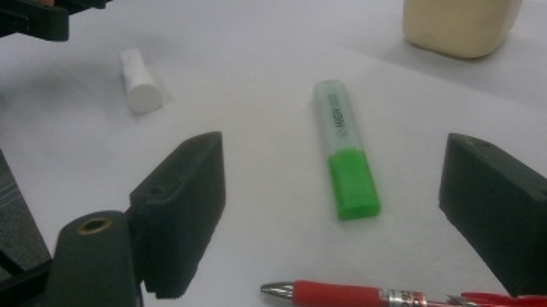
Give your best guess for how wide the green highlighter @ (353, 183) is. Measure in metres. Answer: 0.021
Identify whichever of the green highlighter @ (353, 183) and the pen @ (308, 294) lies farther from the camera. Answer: green highlighter
